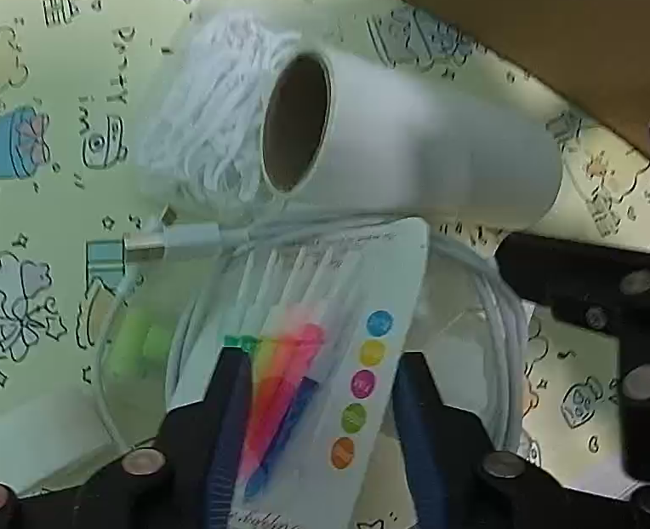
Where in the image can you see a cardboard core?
(396,152)

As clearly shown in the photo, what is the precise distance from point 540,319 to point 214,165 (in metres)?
0.15

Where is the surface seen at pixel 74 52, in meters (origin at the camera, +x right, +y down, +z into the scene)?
(-0.105, -0.087, 0.189)

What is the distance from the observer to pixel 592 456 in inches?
7.95

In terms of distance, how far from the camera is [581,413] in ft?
0.68

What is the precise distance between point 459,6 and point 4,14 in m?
0.21

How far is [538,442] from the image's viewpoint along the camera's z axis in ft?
0.66

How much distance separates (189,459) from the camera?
8.4cm

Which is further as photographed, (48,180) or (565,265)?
(48,180)

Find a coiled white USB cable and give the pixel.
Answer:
[473,306]

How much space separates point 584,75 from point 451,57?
0.06 metres

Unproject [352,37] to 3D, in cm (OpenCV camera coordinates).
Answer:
(1.3, -10.3, 22.2)

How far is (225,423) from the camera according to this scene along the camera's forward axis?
0.315ft

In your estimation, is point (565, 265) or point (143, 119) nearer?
point (565, 265)

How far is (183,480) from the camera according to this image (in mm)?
79

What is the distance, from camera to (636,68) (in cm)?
18.9

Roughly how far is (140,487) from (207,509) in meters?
0.01

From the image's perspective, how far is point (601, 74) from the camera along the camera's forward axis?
0.666ft

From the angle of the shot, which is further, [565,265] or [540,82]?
[540,82]
